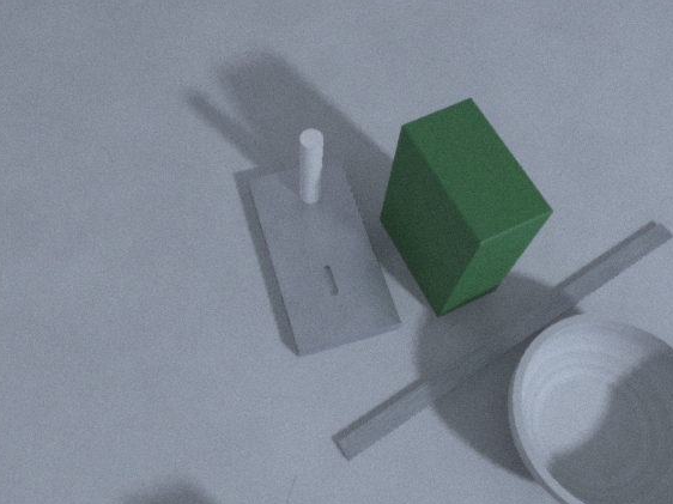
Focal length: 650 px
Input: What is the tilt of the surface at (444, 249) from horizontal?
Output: 90°
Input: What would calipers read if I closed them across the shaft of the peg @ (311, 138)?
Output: 1.3 centimetres
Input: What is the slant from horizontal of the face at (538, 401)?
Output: 34°
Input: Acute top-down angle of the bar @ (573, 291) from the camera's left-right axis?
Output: 34°
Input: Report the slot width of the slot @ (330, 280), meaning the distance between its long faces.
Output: 0.5 centimetres
